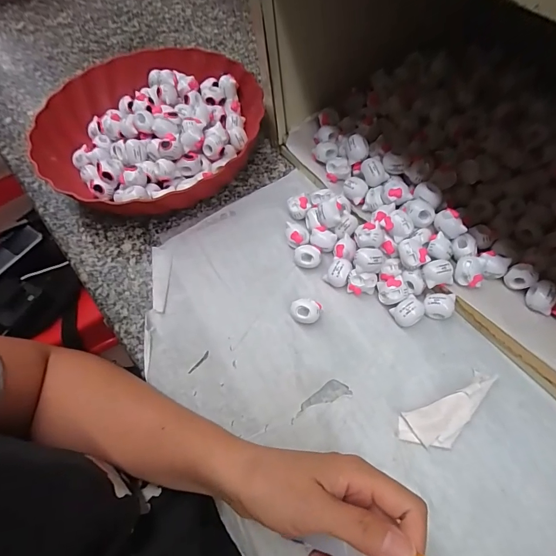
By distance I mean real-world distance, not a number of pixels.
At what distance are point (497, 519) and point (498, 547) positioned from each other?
0.02m

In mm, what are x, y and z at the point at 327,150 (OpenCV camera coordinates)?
(53, -128, 394)

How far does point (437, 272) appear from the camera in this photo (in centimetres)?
29.8

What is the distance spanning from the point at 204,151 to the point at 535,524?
0.43 m

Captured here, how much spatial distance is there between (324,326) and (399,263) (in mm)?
86

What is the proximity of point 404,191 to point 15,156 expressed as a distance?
471 millimetres

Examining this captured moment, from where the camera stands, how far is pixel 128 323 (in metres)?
0.35

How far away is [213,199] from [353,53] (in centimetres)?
19.7

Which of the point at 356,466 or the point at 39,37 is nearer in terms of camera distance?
the point at 356,466

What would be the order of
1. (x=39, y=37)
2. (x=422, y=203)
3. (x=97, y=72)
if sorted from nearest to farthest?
(x=422, y=203) → (x=97, y=72) → (x=39, y=37)

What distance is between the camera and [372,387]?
287 millimetres

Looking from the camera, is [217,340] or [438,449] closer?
[438,449]

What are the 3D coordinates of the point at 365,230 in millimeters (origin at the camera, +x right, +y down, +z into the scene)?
(77, -40, 322)

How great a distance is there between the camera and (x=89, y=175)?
0.44m

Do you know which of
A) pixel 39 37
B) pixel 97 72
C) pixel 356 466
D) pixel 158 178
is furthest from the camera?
pixel 39 37

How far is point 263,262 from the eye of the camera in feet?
1.20

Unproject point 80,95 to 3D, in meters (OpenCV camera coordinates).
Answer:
(-0.228, -0.211, 0.482)

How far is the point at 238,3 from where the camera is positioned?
653 millimetres

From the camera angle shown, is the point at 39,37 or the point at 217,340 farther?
the point at 39,37

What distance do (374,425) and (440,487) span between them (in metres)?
0.06

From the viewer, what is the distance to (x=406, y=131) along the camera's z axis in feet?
1.24

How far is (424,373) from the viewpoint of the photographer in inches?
11.27

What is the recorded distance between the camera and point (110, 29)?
656mm
